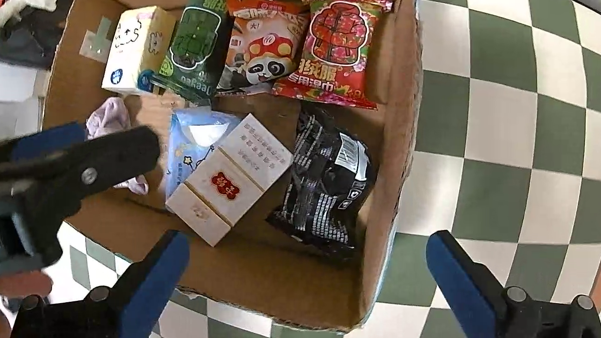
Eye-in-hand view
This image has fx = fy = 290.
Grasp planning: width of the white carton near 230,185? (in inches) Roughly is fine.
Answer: Approximately 2 inches.
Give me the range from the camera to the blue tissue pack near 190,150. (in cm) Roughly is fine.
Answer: 25 centimeters, roughly.
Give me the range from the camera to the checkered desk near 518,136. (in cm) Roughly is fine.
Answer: 22 centimeters.
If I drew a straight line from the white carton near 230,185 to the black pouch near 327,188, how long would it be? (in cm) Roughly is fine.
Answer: 8 centimeters or so.
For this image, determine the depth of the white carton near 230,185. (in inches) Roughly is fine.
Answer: Approximately 9 inches.
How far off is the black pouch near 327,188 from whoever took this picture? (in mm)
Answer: Maybe 217 millimeters.
